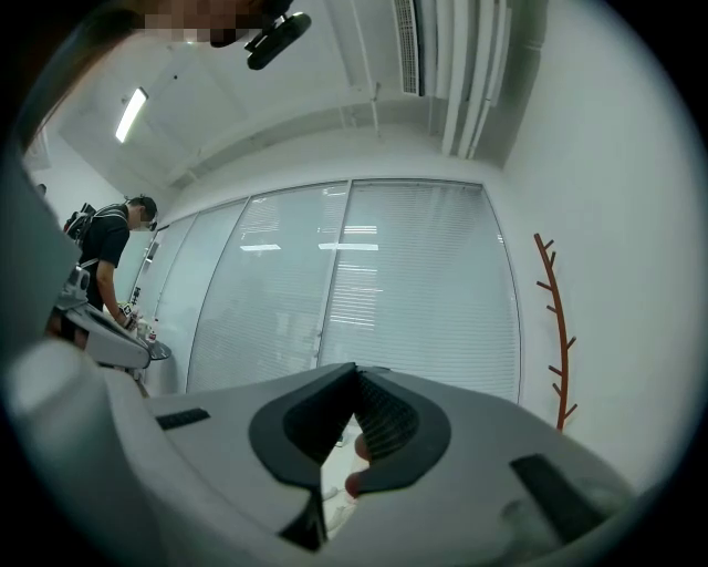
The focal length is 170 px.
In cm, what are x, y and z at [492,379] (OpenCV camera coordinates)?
(68.7, 49.4, 60.9)

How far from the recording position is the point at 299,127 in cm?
173.7

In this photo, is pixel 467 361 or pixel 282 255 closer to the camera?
pixel 467 361

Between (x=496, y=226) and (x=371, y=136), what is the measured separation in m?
1.57

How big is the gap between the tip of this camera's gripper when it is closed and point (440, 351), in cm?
80.7

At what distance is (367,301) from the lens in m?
0.89

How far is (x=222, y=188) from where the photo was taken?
5.802ft

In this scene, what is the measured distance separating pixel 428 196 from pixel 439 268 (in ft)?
1.93

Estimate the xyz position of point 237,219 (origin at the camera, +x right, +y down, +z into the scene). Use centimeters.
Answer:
(-113.7, -58.2, 137.9)

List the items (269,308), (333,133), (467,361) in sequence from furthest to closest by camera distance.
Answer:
(333,133), (269,308), (467,361)

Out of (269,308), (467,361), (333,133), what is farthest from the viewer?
(333,133)

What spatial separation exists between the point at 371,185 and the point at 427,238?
64.0 cm

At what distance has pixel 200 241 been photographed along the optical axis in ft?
4.70

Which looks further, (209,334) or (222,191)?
(222,191)

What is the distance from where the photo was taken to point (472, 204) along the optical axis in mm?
1004

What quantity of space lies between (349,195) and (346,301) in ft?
2.69

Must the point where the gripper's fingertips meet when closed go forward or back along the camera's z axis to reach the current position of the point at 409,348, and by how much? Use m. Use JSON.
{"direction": "forward", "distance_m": 0.651}

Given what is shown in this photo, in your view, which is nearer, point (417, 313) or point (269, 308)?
point (417, 313)

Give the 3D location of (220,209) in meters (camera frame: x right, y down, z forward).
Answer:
(-1.574, -0.823, 1.574)

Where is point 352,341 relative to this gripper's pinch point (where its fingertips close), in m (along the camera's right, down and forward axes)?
(-0.002, 0.265, 0.716)

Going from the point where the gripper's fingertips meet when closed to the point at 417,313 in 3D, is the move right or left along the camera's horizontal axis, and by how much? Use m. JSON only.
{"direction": "right", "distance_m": 0.332}

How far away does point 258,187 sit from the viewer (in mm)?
1521

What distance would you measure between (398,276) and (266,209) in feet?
4.23

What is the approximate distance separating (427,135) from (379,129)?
558 mm

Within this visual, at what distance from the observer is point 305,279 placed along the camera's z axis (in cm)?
99.3

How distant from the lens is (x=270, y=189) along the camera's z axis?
1410 mm

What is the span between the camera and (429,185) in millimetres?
1127
